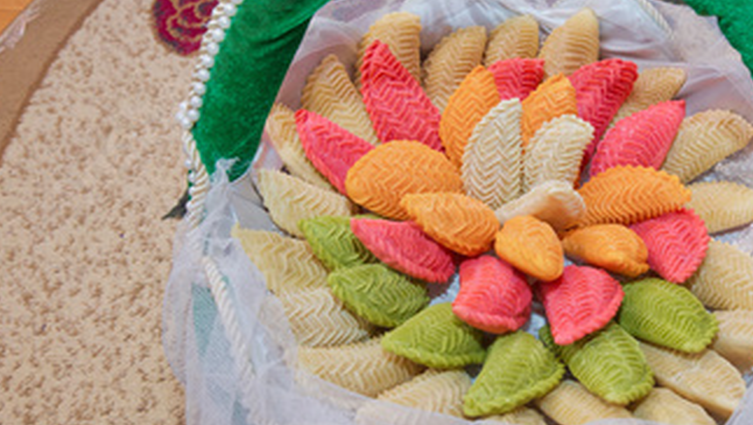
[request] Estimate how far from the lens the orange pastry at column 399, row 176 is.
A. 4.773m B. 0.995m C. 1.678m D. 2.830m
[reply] B
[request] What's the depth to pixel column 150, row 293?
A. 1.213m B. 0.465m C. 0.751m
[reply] A
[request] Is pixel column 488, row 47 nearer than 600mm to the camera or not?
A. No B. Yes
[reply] A
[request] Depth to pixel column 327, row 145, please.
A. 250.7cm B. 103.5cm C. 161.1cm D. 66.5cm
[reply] B
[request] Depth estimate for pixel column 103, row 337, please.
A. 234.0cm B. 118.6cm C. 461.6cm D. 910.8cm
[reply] B
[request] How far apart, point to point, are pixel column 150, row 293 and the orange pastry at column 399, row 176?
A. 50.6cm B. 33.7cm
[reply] B
